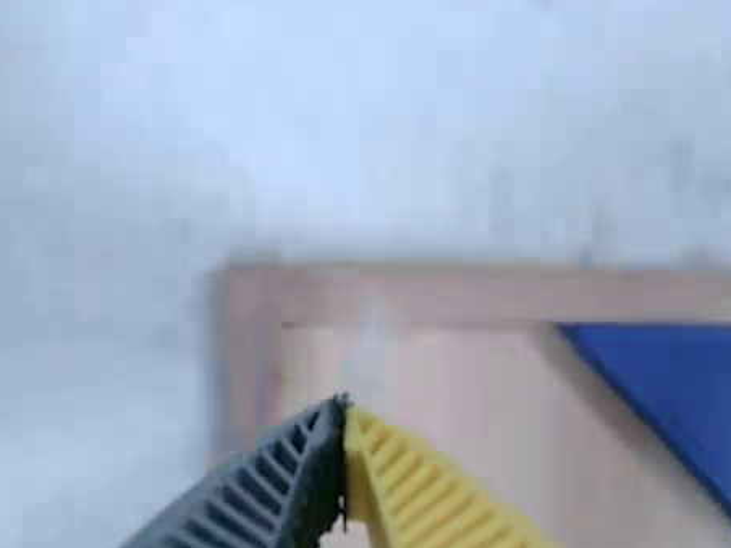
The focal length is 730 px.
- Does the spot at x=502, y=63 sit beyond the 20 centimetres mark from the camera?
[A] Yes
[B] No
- [B]
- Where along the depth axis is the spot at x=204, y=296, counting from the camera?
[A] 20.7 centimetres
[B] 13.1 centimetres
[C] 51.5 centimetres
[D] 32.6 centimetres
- [B]
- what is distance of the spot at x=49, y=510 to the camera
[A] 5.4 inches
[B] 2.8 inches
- [A]
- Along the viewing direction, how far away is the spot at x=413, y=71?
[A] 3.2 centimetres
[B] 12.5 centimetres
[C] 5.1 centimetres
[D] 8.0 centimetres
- [B]
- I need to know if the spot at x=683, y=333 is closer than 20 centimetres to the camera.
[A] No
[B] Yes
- [B]
